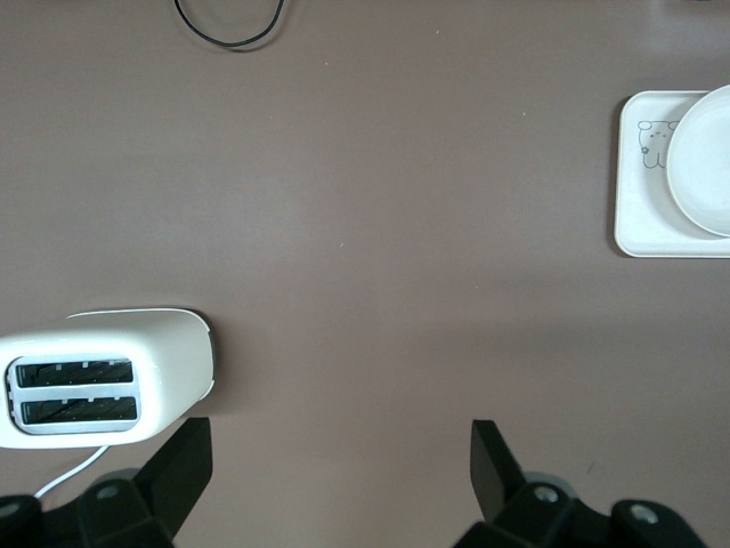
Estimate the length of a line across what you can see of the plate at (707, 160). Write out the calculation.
True span ≈ 16.2 cm
Opposite edges: (698, 101), (698, 226)
Span in the image = 226 − 101 = 125 px
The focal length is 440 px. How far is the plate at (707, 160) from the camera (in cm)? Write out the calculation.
Depth = focal length × true span ÷ span in the image = 440 × 16.2 ÷ 125 = 57.0 cm
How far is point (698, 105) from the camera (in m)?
0.569
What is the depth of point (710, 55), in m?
0.585
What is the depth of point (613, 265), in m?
0.608
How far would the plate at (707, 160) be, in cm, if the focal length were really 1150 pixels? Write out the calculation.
Depth = focal length × true span ÷ span in the image = 1150 × 16.2 ÷ 125 = 149.0 cm
